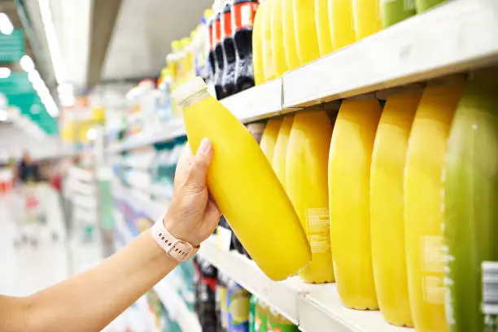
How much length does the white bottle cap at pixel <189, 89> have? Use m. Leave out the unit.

0.040

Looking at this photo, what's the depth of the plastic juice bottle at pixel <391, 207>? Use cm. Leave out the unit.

81.2

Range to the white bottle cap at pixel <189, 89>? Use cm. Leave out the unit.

88.8

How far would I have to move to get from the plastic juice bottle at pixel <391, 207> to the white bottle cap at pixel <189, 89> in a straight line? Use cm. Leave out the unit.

26.9

